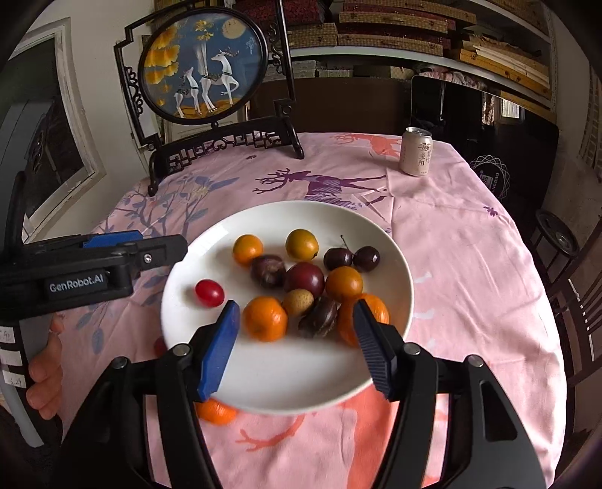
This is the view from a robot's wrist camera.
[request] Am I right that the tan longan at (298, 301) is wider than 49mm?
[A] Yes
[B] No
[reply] B
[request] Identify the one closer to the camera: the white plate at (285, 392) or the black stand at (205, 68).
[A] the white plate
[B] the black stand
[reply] A
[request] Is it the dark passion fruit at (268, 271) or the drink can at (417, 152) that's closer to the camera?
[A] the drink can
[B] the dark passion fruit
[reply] B
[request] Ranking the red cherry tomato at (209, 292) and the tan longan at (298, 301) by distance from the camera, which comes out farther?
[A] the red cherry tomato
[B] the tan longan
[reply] A
